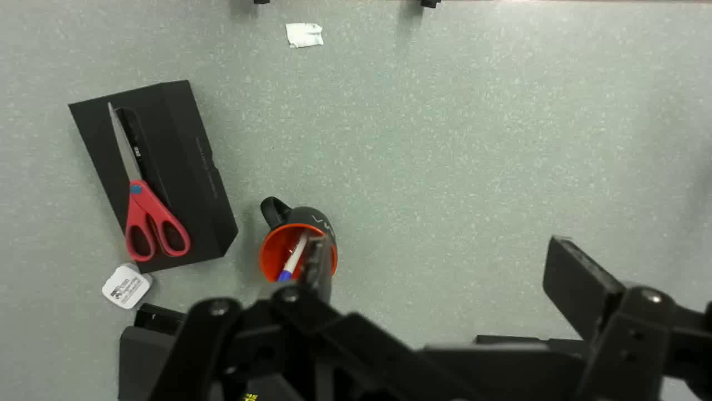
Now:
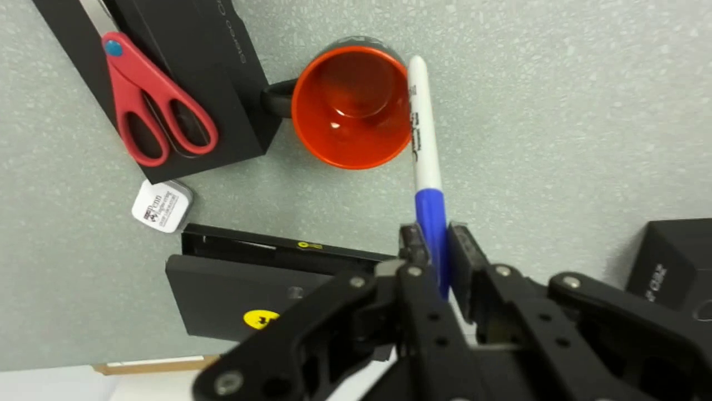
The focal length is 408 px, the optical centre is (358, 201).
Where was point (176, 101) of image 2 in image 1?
[168, 222]
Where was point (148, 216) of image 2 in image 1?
[114, 294]
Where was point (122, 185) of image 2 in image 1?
[100, 268]
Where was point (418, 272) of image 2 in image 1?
on the gripper
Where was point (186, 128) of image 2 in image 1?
[170, 239]
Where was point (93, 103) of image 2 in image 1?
[97, 208]
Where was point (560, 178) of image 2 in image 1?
[417, 298]
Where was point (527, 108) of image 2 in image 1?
[394, 249]
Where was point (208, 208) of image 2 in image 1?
[162, 292]
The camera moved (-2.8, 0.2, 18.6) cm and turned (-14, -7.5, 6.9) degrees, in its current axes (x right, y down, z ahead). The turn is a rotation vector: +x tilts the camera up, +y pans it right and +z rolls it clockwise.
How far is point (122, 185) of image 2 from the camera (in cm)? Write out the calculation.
Match in image 1: (100, 268)
Lens distortion: small
Corrected for the turn = (100, 268) rotated by (14, 7.5, -6.9) degrees = (176, 192)
Disparity in x = 176 − 122 = 54 px
Pixels from centre = 176 − 358 = -182 px
Depth = (focal length × move right − pixels from centre × move ahead) ÷ disparity = (408 × (-2.8) − (-182) × 18.6) ÷ 54 = (-1142.4 − (-3385.2)) ÷ 54 = 2242.8 ÷ 54 = 41.5 cm
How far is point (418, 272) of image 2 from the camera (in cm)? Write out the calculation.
Match in image 1: it moves with the camera, so can't triangulate
Depth ≈ 12.6 cm
